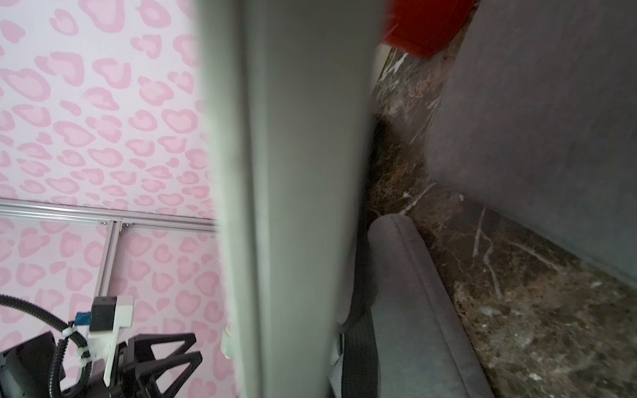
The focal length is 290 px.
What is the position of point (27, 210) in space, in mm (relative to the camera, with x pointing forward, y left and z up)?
(699, 794, -28)

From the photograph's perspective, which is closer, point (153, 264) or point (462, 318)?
point (462, 318)

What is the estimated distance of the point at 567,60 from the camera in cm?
19.2

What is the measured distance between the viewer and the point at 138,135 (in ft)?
1.985

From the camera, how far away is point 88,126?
565 millimetres

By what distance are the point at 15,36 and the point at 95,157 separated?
0.276 m

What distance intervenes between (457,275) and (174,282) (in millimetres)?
800

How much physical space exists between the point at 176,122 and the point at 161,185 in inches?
9.02

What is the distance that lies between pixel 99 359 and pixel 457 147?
443 mm

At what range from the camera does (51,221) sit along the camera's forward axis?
0.737 m

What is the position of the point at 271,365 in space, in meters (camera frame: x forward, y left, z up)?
(0.053, 0.009, -0.029)

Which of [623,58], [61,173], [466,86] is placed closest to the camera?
[623,58]

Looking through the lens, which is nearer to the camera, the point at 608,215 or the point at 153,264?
the point at 608,215

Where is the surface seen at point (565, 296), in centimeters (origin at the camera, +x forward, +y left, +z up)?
(21.3, -15.9, -6.0)

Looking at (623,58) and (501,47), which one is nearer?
(623,58)

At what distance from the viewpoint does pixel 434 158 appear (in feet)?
0.896

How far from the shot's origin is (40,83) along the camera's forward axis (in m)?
0.476

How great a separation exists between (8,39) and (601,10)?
0.699 metres

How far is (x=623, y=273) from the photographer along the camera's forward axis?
169 mm

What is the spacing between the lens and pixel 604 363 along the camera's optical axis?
0.193 meters

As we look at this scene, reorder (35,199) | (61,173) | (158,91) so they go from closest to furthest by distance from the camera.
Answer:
(158,91), (61,173), (35,199)

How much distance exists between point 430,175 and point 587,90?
11.3 centimetres

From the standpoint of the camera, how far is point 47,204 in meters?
0.729
